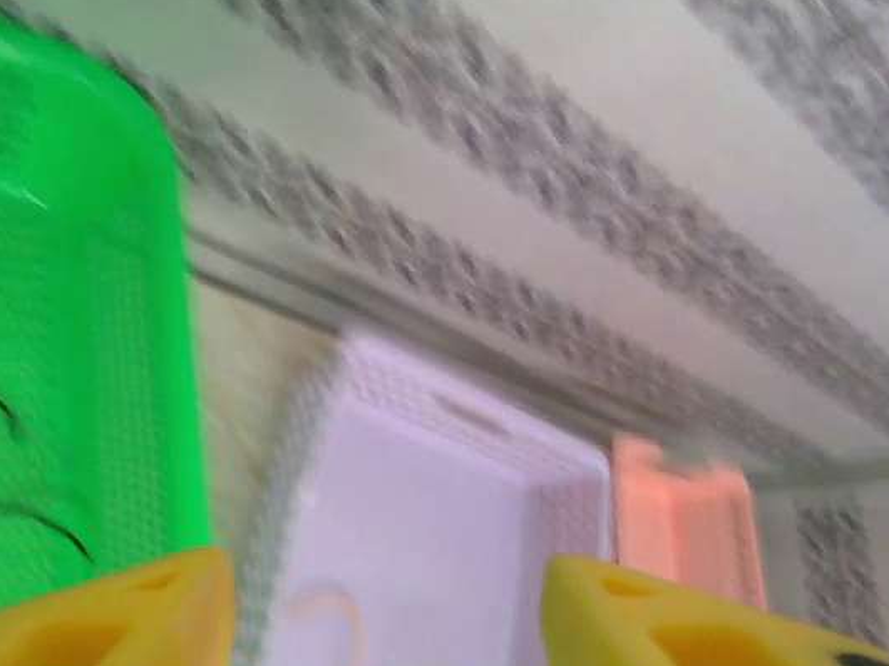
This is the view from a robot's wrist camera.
Question: How much do the fingers need to go left or right to get in line with the green plastic basket at (29, 370)? Answer in millimeters.
Answer: left 195

Question: After a 400 millimetres push forward along its pointing axis, is the end effector still shy of the green plastic basket at (29, 370)? True or false?
Answer: False.

